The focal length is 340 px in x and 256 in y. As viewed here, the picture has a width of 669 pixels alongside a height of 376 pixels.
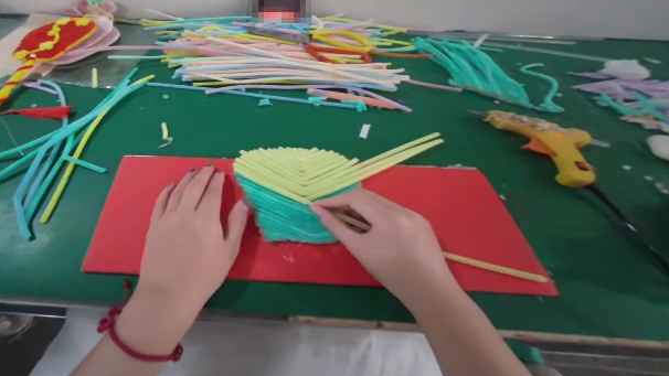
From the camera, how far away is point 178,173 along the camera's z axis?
1.110ft

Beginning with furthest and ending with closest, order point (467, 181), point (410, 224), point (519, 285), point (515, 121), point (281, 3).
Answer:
point (281, 3) → point (515, 121) → point (467, 181) → point (519, 285) → point (410, 224)

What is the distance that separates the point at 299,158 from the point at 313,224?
92 mm

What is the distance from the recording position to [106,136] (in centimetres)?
35.2

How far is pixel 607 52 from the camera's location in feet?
2.292

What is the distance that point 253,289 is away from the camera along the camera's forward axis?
32.6 centimetres

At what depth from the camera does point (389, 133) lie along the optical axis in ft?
1.516

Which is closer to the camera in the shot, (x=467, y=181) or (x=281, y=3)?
(x=467, y=181)

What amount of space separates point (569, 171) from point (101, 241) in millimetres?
497

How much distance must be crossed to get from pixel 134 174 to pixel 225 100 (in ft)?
0.599

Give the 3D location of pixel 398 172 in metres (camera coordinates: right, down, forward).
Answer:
(0.066, -0.026, 0.424)

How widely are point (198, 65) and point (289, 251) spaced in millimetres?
330

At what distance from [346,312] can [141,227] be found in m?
0.191

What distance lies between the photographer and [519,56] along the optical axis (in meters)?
0.642

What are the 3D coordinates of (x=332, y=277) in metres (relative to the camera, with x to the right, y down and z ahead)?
(-0.008, 0.095, 0.343)

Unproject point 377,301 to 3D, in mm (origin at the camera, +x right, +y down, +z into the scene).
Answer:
(26, 114, 350)

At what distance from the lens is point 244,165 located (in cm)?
36.7

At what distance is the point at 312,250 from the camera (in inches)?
13.73

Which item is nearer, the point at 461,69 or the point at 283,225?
the point at 283,225

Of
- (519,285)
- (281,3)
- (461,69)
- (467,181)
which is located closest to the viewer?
(519,285)

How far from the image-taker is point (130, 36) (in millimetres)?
476

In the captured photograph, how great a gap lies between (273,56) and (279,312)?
395 millimetres
